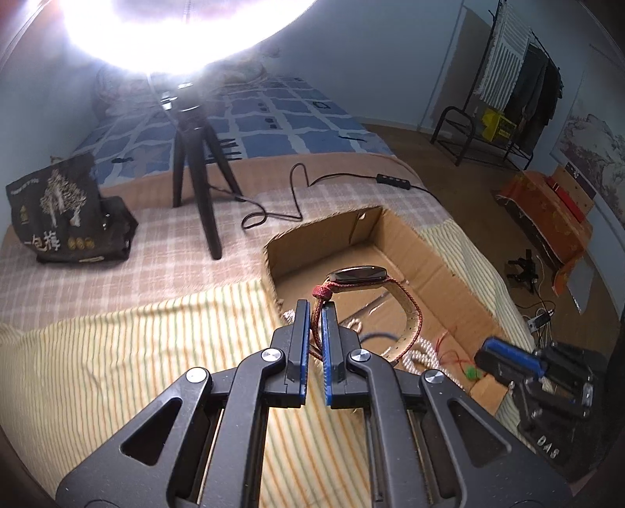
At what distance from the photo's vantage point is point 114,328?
18.6 centimetres

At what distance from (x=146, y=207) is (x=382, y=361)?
384 millimetres

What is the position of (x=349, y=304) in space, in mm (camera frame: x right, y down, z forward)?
(39, 63, 253)

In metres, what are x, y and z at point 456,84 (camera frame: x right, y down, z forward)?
(1.229, -1.396, 1.448)

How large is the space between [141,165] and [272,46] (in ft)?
2.256

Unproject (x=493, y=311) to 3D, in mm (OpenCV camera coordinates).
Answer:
(266, 95, 272)

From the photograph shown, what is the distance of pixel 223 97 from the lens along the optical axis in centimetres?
74.0

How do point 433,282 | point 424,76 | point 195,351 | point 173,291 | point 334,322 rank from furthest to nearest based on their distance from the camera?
point 424,76, point 433,282, point 173,291, point 195,351, point 334,322

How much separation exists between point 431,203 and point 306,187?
0.805 feet

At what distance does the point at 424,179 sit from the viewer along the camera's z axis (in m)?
1.206

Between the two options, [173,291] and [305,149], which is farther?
[305,149]

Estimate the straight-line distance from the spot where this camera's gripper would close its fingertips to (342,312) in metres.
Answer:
0.124

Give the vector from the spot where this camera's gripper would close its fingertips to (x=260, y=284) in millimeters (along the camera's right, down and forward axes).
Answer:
(-58, 6, 128)

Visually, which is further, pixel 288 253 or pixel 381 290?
pixel 381 290

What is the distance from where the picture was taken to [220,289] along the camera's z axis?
240 mm

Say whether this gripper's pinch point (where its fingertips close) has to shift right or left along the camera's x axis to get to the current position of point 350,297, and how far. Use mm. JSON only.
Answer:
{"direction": "right", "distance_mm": 42}

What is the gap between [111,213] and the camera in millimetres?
213

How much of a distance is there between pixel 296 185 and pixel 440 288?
0.887ft

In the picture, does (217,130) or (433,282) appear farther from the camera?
(217,130)

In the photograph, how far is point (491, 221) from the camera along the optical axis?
1084 mm

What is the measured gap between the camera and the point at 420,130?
1784mm

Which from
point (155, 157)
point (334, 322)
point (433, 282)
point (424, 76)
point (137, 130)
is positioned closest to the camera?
point (334, 322)

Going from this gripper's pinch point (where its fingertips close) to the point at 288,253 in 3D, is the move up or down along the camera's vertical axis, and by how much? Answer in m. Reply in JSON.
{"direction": "up", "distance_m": 0.028}

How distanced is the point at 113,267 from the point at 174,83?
0.772ft

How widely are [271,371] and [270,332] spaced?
0.525 feet

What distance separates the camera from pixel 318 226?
9.80 inches

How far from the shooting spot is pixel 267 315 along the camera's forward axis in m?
0.237
